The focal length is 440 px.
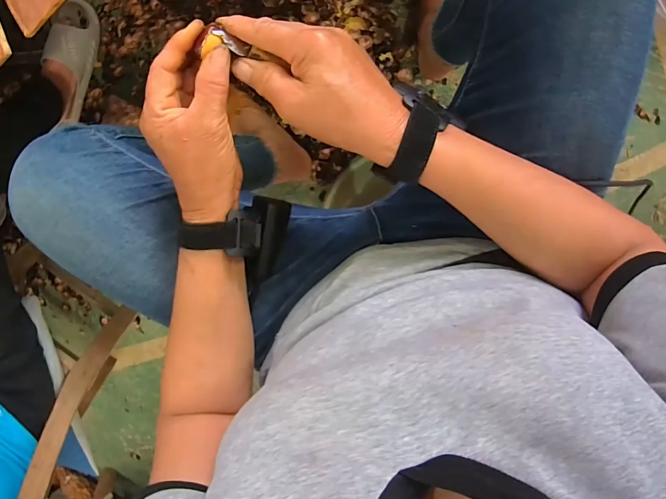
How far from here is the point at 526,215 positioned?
0.284 m

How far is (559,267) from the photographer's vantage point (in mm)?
291

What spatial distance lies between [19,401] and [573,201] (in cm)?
74.0

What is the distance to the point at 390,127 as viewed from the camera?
0.267 meters

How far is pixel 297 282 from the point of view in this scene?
1.381 ft

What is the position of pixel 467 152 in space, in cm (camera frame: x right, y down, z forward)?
(8.9, -6.3, 27.3)

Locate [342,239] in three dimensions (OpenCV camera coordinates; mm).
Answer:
(9, -9, 429)

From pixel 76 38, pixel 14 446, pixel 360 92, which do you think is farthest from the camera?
pixel 76 38

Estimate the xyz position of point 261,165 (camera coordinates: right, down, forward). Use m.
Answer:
(-0.104, -0.121, 0.616)

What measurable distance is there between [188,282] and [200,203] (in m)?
0.069

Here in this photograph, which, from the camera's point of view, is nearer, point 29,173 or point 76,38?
point 29,173

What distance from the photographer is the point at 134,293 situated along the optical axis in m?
0.378

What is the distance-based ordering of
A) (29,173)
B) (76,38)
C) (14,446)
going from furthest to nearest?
(76,38) > (14,446) > (29,173)

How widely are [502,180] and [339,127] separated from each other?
0.116 meters

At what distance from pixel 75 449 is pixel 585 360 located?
802 millimetres

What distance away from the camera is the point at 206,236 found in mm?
323

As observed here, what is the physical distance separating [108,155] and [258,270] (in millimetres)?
179

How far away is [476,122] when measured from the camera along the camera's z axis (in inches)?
13.30

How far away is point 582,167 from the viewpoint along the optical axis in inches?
12.12

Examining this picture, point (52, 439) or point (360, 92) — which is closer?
point (360, 92)

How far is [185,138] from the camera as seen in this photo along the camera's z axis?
0.281 m

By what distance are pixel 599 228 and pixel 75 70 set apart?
32.73 inches
